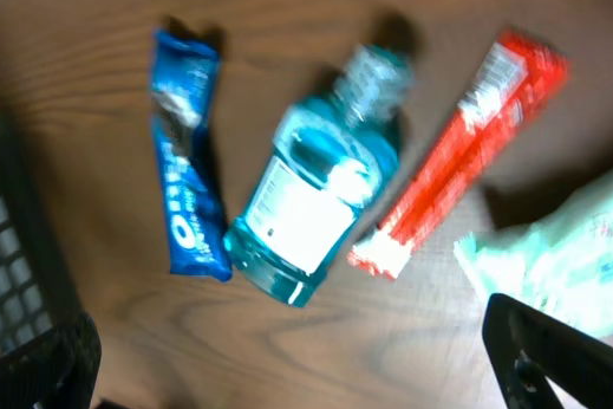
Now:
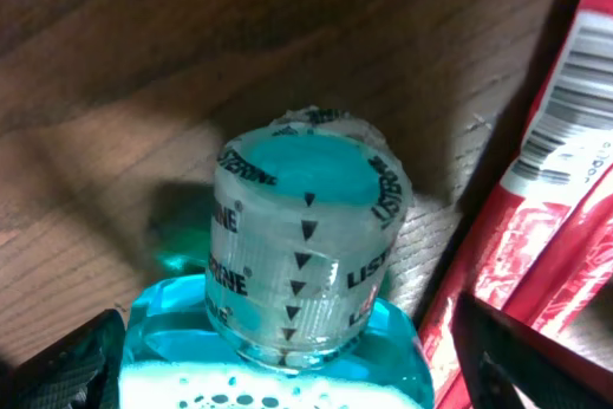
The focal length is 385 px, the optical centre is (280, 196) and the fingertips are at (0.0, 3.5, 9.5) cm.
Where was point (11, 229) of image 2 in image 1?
[262, 69]
